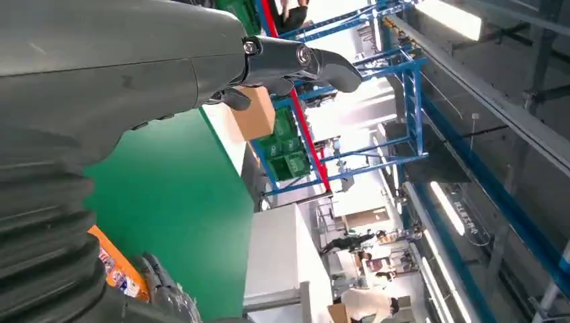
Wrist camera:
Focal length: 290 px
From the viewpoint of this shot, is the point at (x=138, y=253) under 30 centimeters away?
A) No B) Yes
A) No

